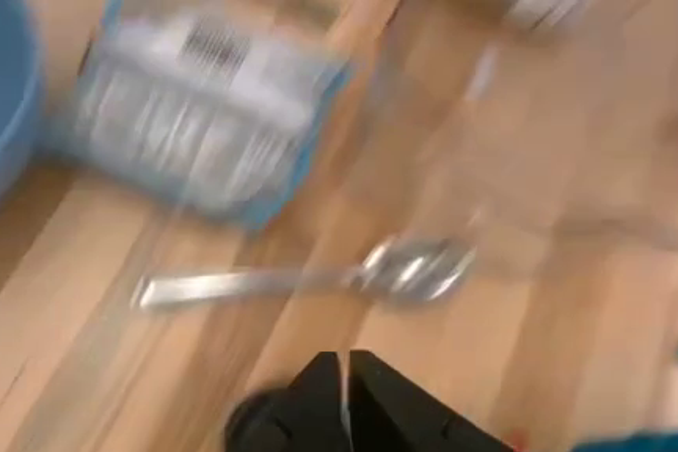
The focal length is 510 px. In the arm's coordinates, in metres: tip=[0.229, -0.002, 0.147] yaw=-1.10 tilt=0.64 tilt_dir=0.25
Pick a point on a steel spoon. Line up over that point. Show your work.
Steel spoon: at (413, 269)
Spot straight below the gripper: (273, 409)
Offset right in the picture: about 0.076 m
Offset up in the picture: about 0.076 m
Picture right, in the arm's axes = (cos(yaw), sin(yaw)) = (cos(-1.10), sin(-1.10)) = (0.454, -0.891)
Picture up, in the arm's axes = (-sin(yaw), cos(yaw)) = (0.891, 0.454)
Move = offset right * picture right + offset up * picture up = 0.076 * (0.454, -0.891) + 0.076 * (0.891, 0.454) = (0.102, -0.033) m
New position = tip + move = (0.229, -0.002) + (0.102, -0.033) = (0.331, -0.035) m
Distance to move = sqrt(0.102^2 + (-0.033)^2) = 0.107 m
Lined up already (within 0.02 m)? 0.107 >= 0.02, so no
